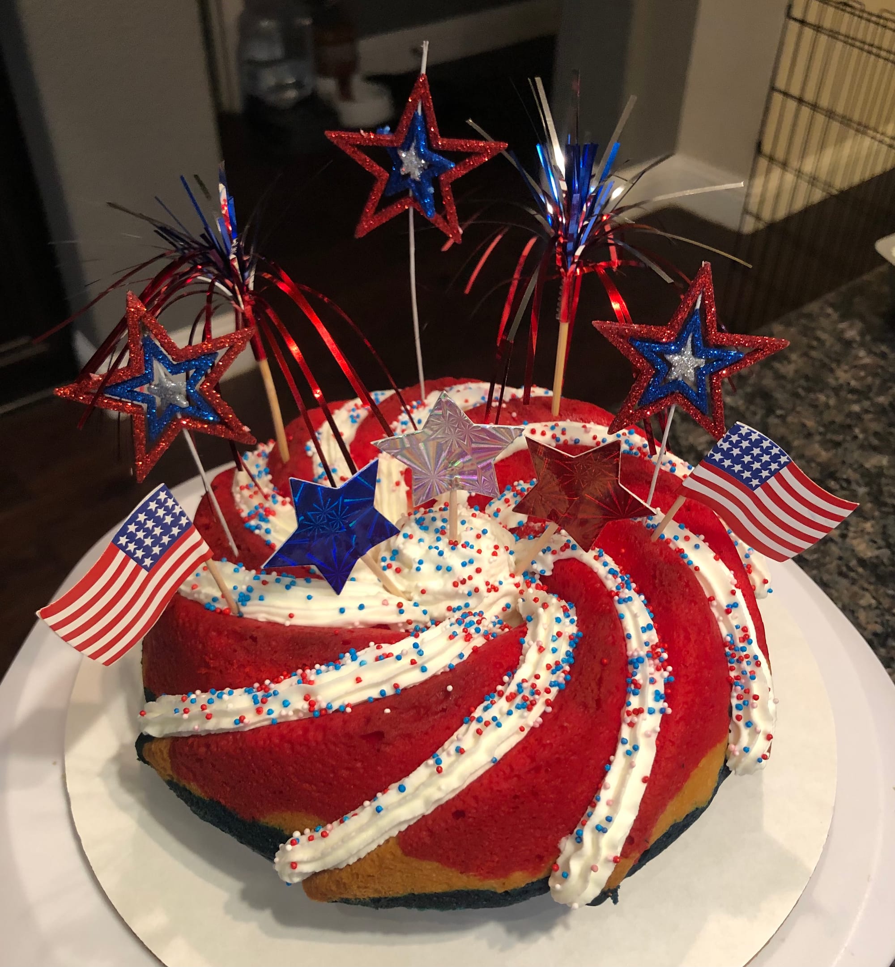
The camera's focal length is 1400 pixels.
What distance separates the white wire stick at (415,310) from the spot at pixel (792,792) in cm?
Answer:
25.9 cm
Estimate depth: the white wire stick at (415,310). Report lengths in cm.
Answer:
58.2 cm
Work out how far the red swirled cake at (462,679) is from the camera's viewpoint. Report lengths in cm.
Answer:
53.1 cm
I'd like to know the distance between the red swirled cake at (462,679) and the red foil star pick at (164,387). Report lengths in cm.
Answer:
15.5 cm
Which is closer: the blue foil star pick at (334,527), the spot at pixel (277,482)?
Answer:
the blue foil star pick at (334,527)
Where along the depth axis is the red foil star pick at (164,387), counting from the camera in cm?
Answer:
50.6 cm
